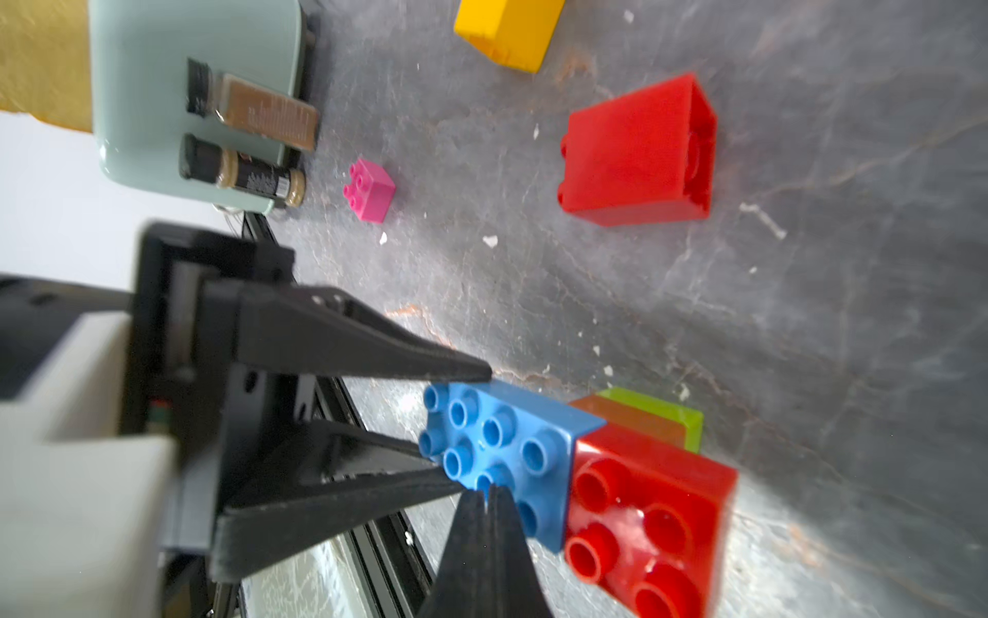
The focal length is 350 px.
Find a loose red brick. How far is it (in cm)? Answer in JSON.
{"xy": [636, 155], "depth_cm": 10.3}
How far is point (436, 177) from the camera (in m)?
0.223
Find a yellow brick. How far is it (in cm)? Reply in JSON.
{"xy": [507, 31], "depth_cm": 14.8}
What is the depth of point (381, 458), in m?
0.134
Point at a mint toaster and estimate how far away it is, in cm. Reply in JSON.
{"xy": [161, 81], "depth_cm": 30.6}
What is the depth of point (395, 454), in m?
0.133
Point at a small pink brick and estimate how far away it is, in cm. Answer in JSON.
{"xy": [371, 190], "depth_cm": 24.8}
